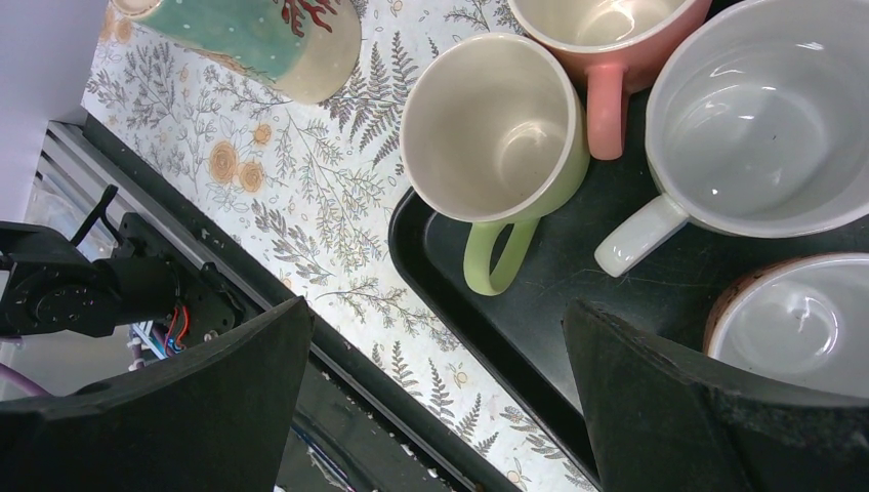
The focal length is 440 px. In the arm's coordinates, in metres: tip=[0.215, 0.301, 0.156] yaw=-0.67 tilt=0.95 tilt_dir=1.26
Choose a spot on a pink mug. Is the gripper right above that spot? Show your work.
Pink mug: at (614, 30)
Spot straight below the gripper: (545, 277)
Offset right in the image ~ 0.043 m
Offset up in the image ~ 0.145 m
Image right, in the arm's axes = (cos(yaw), sin(yaw)) = (cos(-0.67), sin(-0.67)) = (0.784, -0.621)
Image up, in the arm's axes = (-sin(yaw), cos(yaw)) = (0.621, 0.784)
Move = offset right * image right + offset up * image up = 0.043 * (0.784, -0.621) + 0.145 * (0.621, 0.784) = (0.124, 0.087) m
Goal = tip + move = (0.215, 0.301) + (0.124, 0.087) = (0.339, 0.388) m
Distance to move = sqrt(0.124**2 + 0.087**2) = 0.151 m
Lined up (within 0.02 m)? 0.151 >= 0.02, so no
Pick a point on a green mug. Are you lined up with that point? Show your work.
Green mug: at (288, 41)
Spot straight below the gripper: (545, 277)
Offset right in the image ~ -0.150 m
Offset up in the image ~ 0.155 m
Image right, in the arm's axes = (cos(yaw), sin(yaw)) = (cos(-0.67), sin(-0.67)) = (0.784, -0.621)
Image up, in the arm's axes = (-sin(yaw), cos(yaw)) = (0.621, 0.784)
Move = offset right * image right + offset up * image up = -0.150 * (0.784, -0.621) + 0.155 * (0.621, 0.784) = (-0.021, 0.215) m
Goal = tip + move = (0.215, 0.301) + (-0.021, 0.215) = (0.194, 0.516) m
Distance to move = sqrt((-0.021)**2 + 0.215**2) = 0.216 m
Lined up (within 0.02 m)? 0.216 >= 0.02, so no
